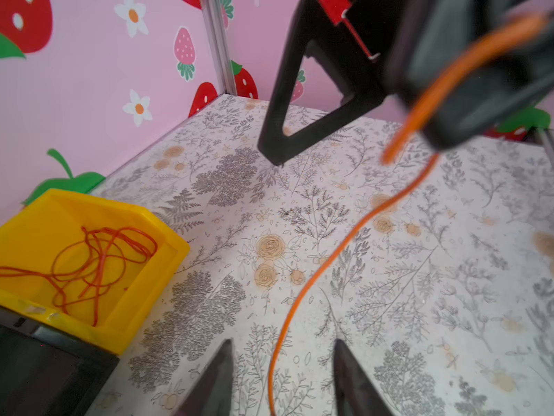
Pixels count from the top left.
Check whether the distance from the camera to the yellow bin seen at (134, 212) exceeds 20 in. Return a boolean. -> False
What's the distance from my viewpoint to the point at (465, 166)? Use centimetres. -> 39.1 cm.
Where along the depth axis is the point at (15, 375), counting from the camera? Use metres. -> 0.231 m.
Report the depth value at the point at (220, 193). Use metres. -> 0.391 m.
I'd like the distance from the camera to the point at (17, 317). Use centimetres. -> 18.9 cm.
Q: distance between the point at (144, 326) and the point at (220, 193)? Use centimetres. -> 20.3 cm.
